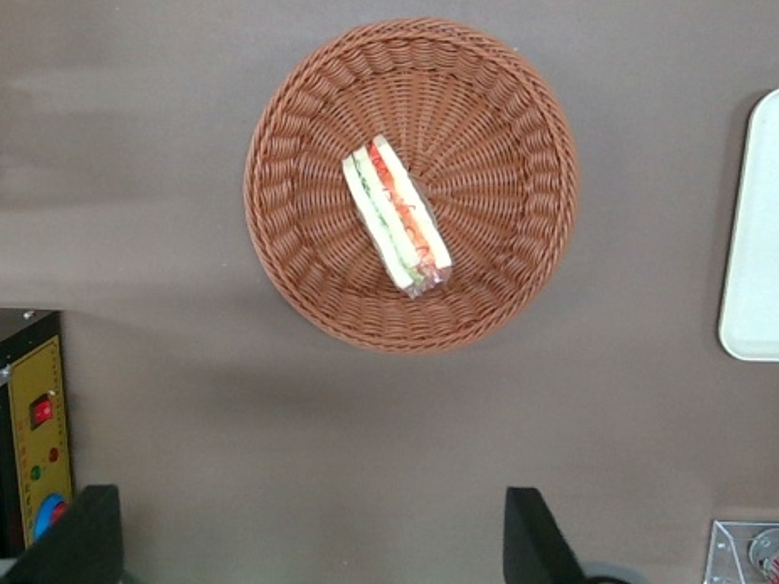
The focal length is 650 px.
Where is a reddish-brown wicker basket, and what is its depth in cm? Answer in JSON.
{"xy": [497, 147], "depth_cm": 60.4}
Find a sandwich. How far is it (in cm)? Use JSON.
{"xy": [396, 217], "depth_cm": 54.1}
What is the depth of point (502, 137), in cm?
60.2
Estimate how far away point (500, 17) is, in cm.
59.2
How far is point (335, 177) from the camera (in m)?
0.616
